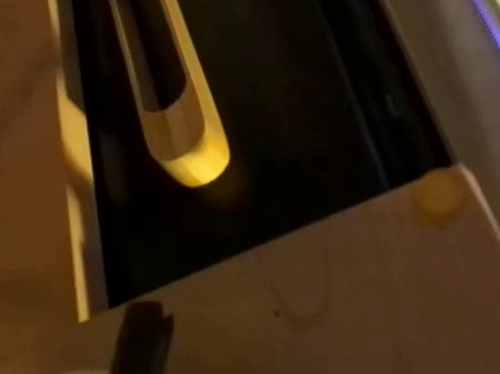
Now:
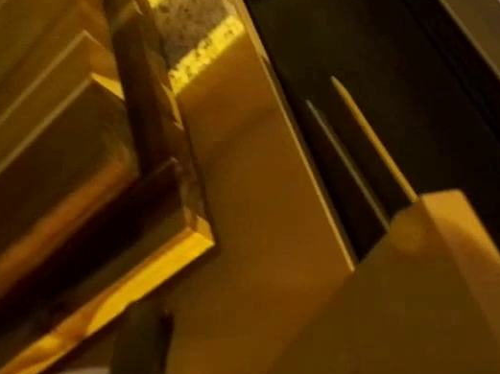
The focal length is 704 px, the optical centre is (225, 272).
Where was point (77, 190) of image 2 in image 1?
out of view
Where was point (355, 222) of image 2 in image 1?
[90, 21]
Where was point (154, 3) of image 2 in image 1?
out of view
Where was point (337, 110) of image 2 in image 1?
out of view
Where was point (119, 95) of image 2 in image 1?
out of view
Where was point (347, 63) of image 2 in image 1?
out of view
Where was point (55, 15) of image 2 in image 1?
out of view
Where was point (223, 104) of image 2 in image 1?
out of view
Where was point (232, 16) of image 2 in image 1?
out of view
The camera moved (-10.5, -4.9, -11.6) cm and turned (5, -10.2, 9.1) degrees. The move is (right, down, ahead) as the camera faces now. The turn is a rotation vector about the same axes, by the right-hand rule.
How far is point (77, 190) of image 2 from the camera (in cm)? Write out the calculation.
Match in image 1: out of view, so can't triangulate
Depth ≈ 37.8 cm
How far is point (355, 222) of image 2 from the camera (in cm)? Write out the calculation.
Match in image 1: (90, 21)
Lens distortion: small
Corrected for the turn = (90, 21) rotated by (-5, 10.2, -9.1) degrees = (187, 106)
Parallax in x = 187 − 355 = -168 px
Pixels from centre = 187 − 225 = -38 px
Depth = (focal length × move right − pixels from centre × move ahead) ÷ parallax = (704 × (-10.5) − (-38) × (-11.6)) ÷ (-168) = (-7392 − 440.8) ÷ (-168) = -7832.8 ÷ (-168) = 46.6 cm
